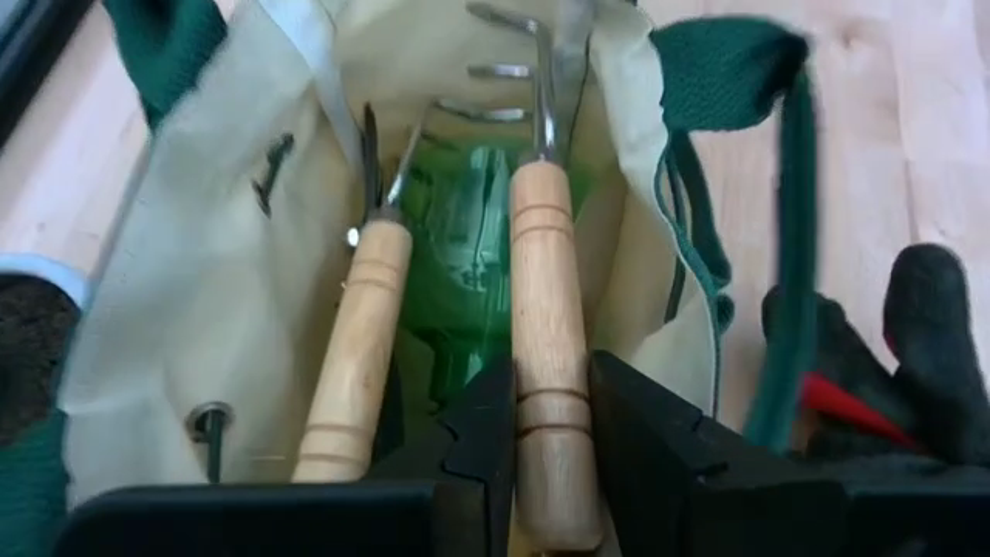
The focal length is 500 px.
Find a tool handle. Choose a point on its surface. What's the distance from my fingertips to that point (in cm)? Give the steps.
Where the fingertips would meet: at (545, 371), depth ≈ 11.0 cm
Tool handle: at (554, 466), depth ≈ 8.9 cm
Forward = object depth - fingertip depth = 8.9 - 11.0 = -2.1 cm
Right of the fingertips ≈ 0.0 cm
Down from the fingertips ≈ 1.3 cm
Straight-line distance = sqrt(forward^2 + right^2 + down^2) = sqrt((-2.1)^2 + 0.0^2 + 1.3^2) = 2.5 cm
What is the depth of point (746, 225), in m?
0.250
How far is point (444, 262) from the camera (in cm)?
16.1
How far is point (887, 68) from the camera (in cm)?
28.2
